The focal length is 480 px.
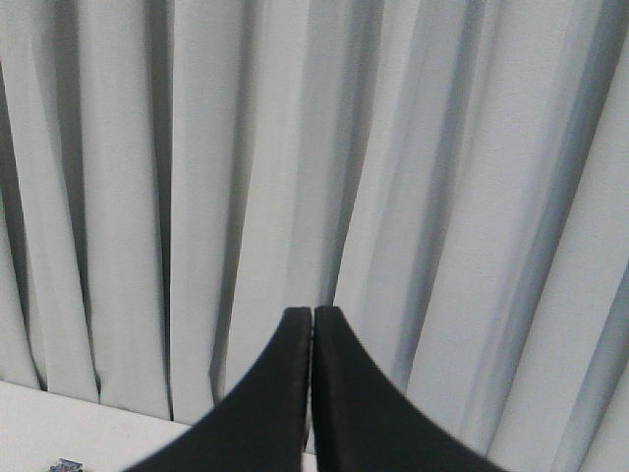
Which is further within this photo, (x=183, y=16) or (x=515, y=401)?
(x=515, y=401)

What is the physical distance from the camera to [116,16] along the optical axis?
523 mm

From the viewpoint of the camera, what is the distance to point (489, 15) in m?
0.48

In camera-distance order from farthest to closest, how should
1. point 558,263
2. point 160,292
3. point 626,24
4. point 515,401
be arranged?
point 160,292, point 515,401, point 558,263, point 626,24

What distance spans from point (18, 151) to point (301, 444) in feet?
2.15

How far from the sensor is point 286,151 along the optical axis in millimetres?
537

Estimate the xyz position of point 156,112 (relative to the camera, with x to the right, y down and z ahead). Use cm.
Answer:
(-18.5, -13.4, 58.1)

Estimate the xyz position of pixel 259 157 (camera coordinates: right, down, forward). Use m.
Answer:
(-0.060, -0.077, 0.560)

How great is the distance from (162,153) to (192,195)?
6.9 cm

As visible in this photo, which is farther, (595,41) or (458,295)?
(458,295)

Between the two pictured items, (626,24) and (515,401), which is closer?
(626,24)

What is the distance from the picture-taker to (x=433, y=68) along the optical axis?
1.649 ft

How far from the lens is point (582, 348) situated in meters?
0.55

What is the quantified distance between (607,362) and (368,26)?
0.48 meters

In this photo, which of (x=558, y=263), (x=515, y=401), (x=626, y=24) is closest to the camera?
(x=626, y=24)

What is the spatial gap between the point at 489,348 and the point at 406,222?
0.614ft

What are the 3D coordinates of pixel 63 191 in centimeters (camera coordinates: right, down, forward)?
(-31.2, -4.2, 61.3)

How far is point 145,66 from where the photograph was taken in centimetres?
54.8

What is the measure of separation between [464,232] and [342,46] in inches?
9.51

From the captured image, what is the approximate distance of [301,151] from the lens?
53.4cm

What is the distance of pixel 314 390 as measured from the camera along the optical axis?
9.6 cm

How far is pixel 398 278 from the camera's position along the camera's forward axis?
585mm

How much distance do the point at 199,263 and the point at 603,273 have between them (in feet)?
1.52
